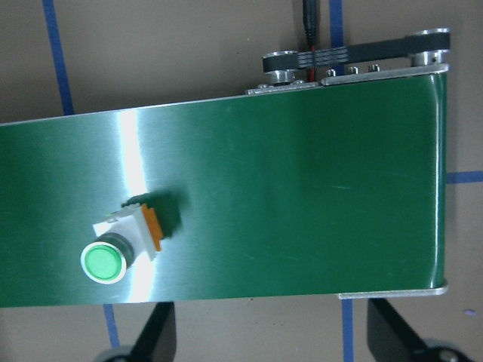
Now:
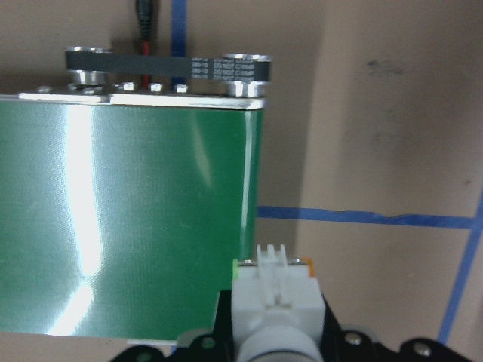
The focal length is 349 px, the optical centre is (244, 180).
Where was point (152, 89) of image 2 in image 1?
[352, 71]
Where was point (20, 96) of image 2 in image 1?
[249, 92]
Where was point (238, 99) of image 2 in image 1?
[427, 66]
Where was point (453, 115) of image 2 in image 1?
out of view
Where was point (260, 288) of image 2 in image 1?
out of view
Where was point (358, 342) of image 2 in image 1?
on the gripper
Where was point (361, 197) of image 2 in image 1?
out of view
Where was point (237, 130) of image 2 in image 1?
[430, 92]
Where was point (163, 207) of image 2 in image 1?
[366, 167]
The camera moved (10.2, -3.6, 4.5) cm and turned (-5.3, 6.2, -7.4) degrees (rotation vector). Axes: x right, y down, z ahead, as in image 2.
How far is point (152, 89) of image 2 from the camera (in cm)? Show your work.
Match in image 1: (352, 71)
Lens distortion: small
With the camera's turn undone = (352, 71) rotated by (5.3, -6.2, 7.4) degrees = (330, 51)
Disparity in x = 330 - 152 = 178 px
Pixels from centre = 330 - 244 = 86 px
Depth = (focal length * move right - pixels from centre * move ahead) / disparity = (349 * 10.2 - 86 * 4.5) / 178 = (3559.8 - 387) / 178 = 3172.8 / 178 = 17.8 cm
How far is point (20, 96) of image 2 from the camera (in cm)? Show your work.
Match in image 1: (249, 92)
Lens distortion: small
With the camera's turn undone = (249, 92) rotated by (5.3, -6.2, 7.4) degrees = (225, 55)
Disparity in x = 225 - 20 = 205 px
Pixels from centre = 225 - 244 = -19 px
Depth = (focal length * move right - pixels from centre * move ahead) / disparity = (349 * 10.2 - (-19) * 4.5) / 205 = (3559.8 - (-85.5)) / 205 = 3645.3 / 205 = 17.8 cm
